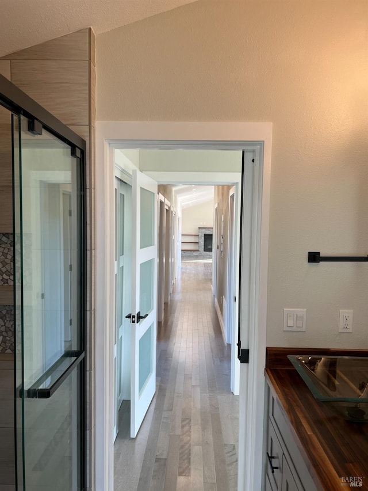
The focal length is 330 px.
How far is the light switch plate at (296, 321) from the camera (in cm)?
171.1
